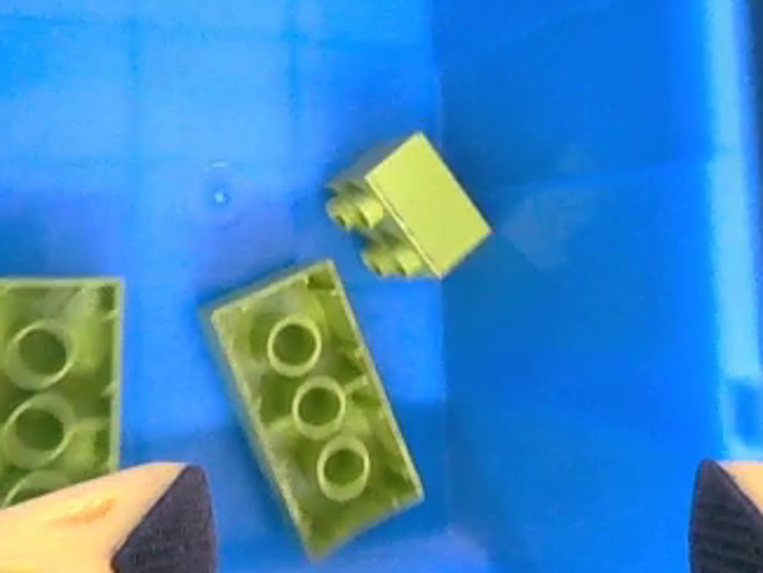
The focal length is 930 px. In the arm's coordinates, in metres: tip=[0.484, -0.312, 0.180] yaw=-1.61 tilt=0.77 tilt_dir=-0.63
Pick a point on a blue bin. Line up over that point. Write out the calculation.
Blue bin: at (574, 19)
Going straight down, the gripper lands at: (152, 395)
Error right in the picture ≈ 0.076 m
Error up in the picture ≈ 0.085 m
Picture right, in the arm's axes = (cos(yaw), sin(yaw)) = (cos(-1.61), sin(-1.61)) = (-0.039, -0.999)
Picture up, in the arm's axes = (-sin(yaw), cos(yaw)) = (0.999, -0.039)
Move = error right * picture right + error up * picture up = 0.076 * (-0.039, -0.999) + 0.085 * (0.999, -0.039) = (0.082, -0.079) m
New position = tip + move = (0.484, -0.312) + (0.082, -0.079) = (0.566, -0.391) m
Distance to move = sqrt(0.082^2 + (-0.079)^2) = 0.114 m
Lined up before the move (within 0.02 m)? 0.114 >= 0.02, so no
